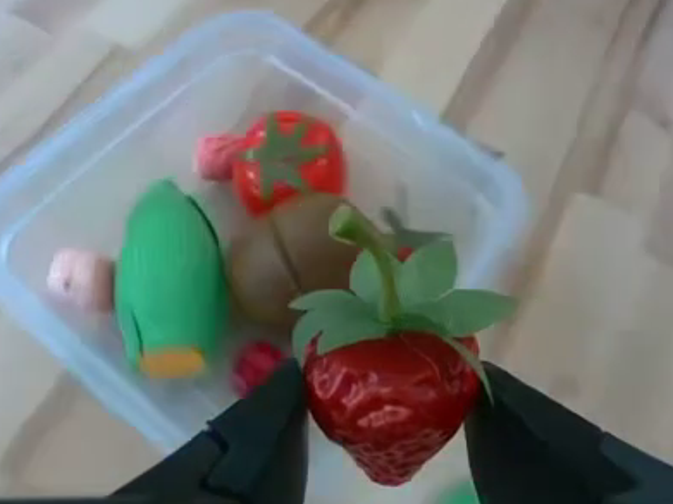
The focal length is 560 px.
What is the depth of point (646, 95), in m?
0.383
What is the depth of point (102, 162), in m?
0.326
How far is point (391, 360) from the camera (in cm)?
8.9
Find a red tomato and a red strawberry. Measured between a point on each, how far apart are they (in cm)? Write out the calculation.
Red tomato: pixel (288, 155), depth ≈ 26.7 cm
Red strawberry: pixel (257, 360), depth ≈ 24.4 cm
Difference in the image plane ≈ 9.6 cm
Depth difference = 26.7 − 24.4 = 2.3 cm
Total distance = √(difference in the image plane² + depth difference²) = √(9.6² + 2.3²) = 9.9 cm
